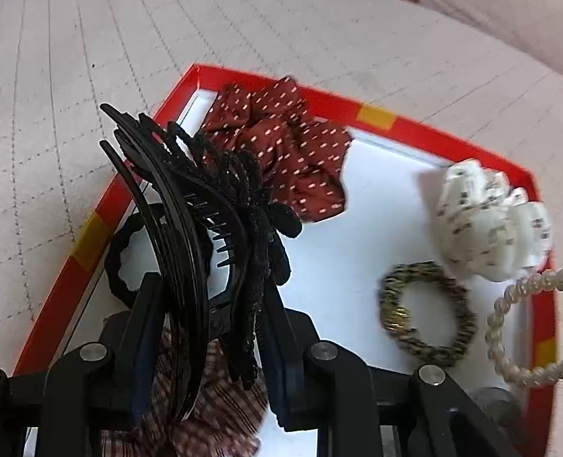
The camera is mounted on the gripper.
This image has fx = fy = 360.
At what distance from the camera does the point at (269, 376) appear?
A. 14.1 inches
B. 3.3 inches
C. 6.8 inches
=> B. 3.3 inches
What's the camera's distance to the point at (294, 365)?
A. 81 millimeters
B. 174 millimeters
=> A. 81 millimeters
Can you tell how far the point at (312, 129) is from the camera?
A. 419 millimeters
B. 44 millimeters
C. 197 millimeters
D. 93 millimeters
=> C. 197 millimeters
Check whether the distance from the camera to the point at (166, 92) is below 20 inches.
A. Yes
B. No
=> A. Yes
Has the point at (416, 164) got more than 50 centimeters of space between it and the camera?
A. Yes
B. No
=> B. No
